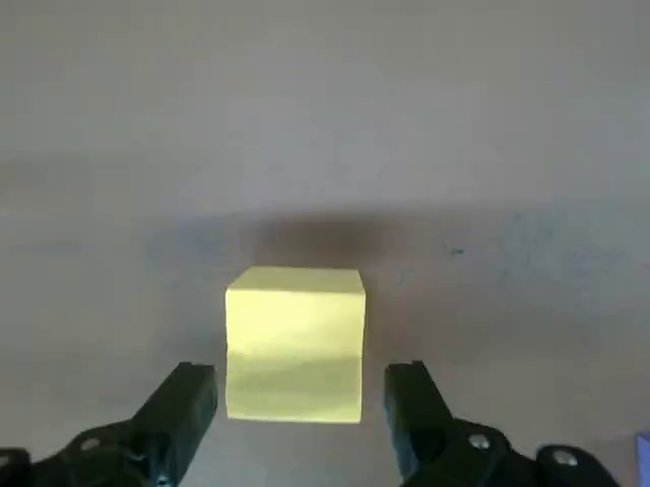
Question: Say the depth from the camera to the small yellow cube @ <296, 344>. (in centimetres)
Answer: Around 17.1 cm.

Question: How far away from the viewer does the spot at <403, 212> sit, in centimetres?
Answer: That's 22.5 cm.

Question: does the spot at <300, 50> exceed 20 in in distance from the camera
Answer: no

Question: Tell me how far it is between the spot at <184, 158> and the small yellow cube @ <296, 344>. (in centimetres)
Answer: ~12.5 cm

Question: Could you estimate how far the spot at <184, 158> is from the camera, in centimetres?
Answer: Estimated at 22.2 cm.

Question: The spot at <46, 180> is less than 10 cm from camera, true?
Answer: no

